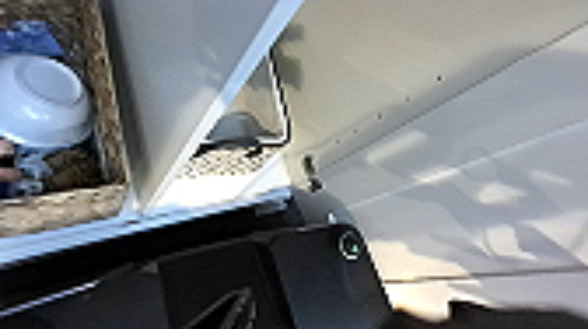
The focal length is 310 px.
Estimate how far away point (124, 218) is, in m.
0.63
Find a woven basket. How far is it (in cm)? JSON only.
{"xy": [106, 124], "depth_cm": 52.3}
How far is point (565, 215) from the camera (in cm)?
43.2
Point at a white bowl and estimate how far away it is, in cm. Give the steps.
Position in the image: (40, 99)
Edges: (45, 57), (45, 148)
Size in the image = 148 − 57 = 91 px
Physical size ≈ 15.6 cm
Distance = focal length × physical size ÷ size in the image = 310 × 15.6 ÷ 91 = 53.1 cm
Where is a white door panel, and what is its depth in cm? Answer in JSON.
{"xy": [439, 131], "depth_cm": 52.5}
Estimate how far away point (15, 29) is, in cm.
56.2
